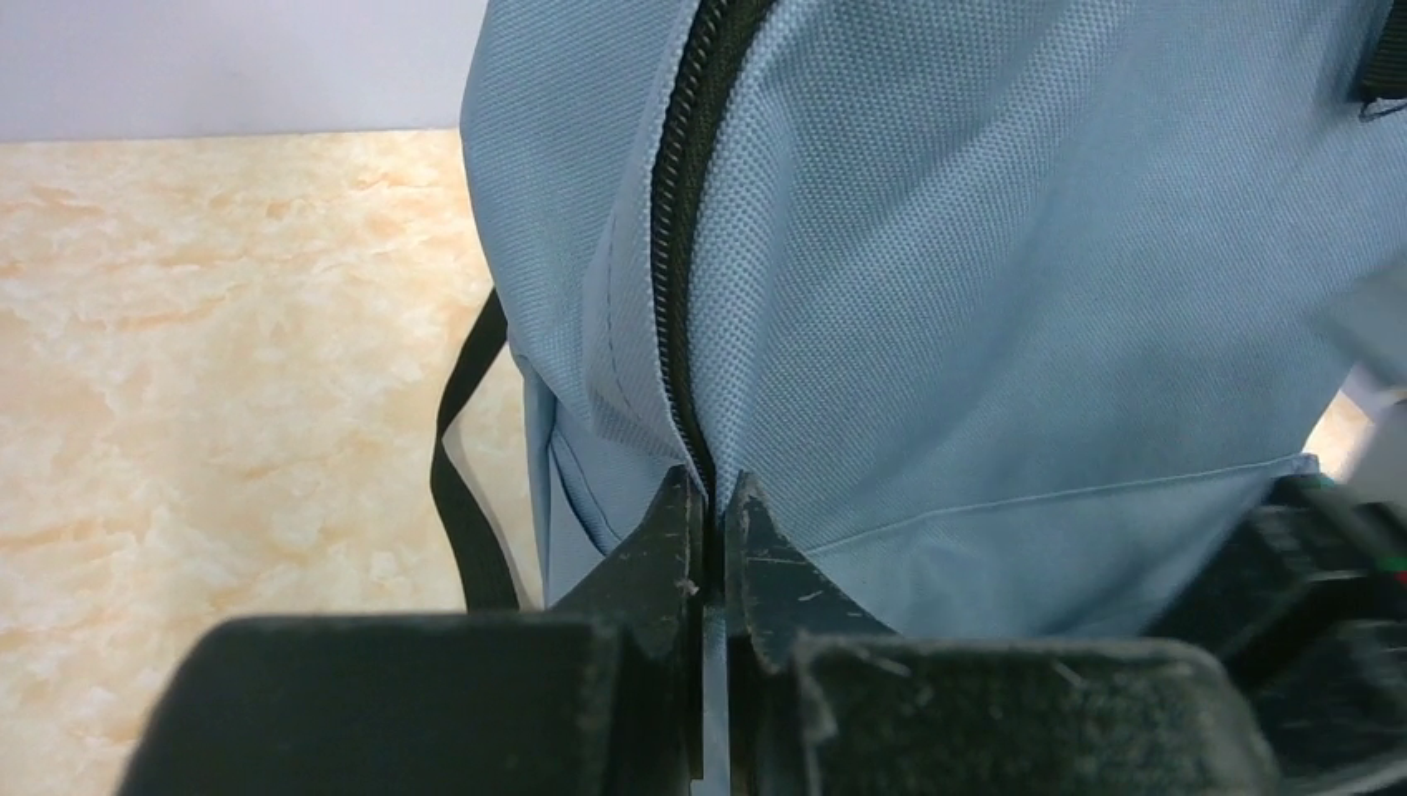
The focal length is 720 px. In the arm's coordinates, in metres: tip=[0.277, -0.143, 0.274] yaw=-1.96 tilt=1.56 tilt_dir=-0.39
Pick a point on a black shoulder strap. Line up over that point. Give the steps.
Black shoulder strap: pixel (455, 481)
Going straight down, the gripper lands at: (715, 491)
Offset right in the picture: about -0.103 m
Offset up in the picture: about 0.147 m
Picture right, in the arm's axes = (cos(yaw), sin(yaw)) = (cos(-1.96), sin(-1.96)) = (-0.379, -0.925)
Picture up, in the arm's axes = (-sin(yaw), cos(yaw)) = (0.925, -0.379)
Move = offset right * picture right + offset up * picture up = -0.103 * (-0.379, -0.925) + 0.147 * (0.925, -0.379) = (0.175, 0.040) m
Goal = tip + move = (0.277, -0.143) + (0.175, 0.040) = (0.452, -0.103) m
Distance to move = sqrt(0.175^2 + 0.040^2) = 0.180 m
Lined up before moving (within 0.02 m)? 0.180 >= 0.02, so no
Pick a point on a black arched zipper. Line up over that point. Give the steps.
Black arched zipper: pixel (684, 199)
Going straight down, the gripper lands at: (715, 491)
Offset right in the picture: about -0.018 m
Offset up in the picture: about 0.011 m
Picture right, in the arm's axes = (cos(yaw), sin(yaw)) = (cos(-1.96), sin(-1.96)) = (-0.379, -0.925)
Picture up, in the arm's axes = (-sin(yaw), cos(yaw)) = (0.925, -0.379)
Move = offset right * picture right + offset up * picture up = -0.018 * (-0.379, -0.925) + 0.011 * (0.925, -0.379) = (0.017, 0.012) m
Goal = tip + move = (0.277, -0.143) + (0.017, 0.012) = (0.294, -0.131) m
Distance to move = sqrt(0.017^2 + 0.012^2) = 0.021 m
Lined up before moving (within 0.02 m)? 0.021 >= 0.02, so no
